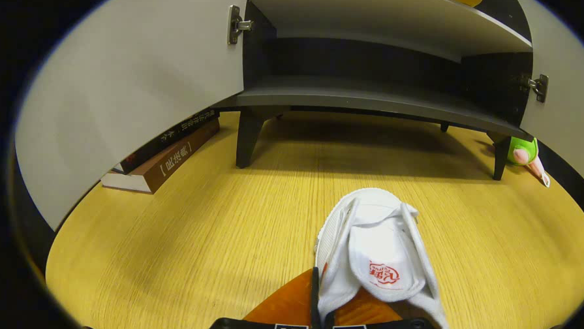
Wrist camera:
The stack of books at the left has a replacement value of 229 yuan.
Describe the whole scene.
A low cabinet on short dark legs stands open and empty on a light wood-grain surface. Two books are stacked at the left, and a small green and pink item lies at the right. In front, a white fabric item with a red mark is at the gripper's orange fingers.
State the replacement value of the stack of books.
229 yuan
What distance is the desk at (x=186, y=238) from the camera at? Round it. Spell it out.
eight inches
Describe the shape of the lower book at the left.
It is a thick rectangular block.
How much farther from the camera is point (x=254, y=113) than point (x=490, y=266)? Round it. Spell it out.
six inches
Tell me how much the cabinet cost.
Can't tell from the photo.
